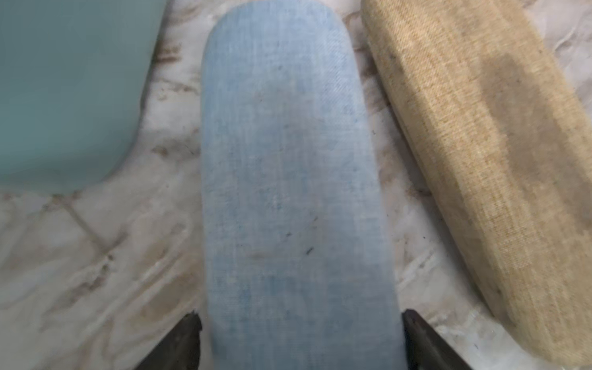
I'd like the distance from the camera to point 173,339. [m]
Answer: 0.082
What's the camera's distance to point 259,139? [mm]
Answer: 81
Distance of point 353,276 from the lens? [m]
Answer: 0.074
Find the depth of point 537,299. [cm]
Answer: 8.5
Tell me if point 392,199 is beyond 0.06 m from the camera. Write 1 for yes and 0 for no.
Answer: 1
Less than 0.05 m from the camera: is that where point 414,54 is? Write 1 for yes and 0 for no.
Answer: 0
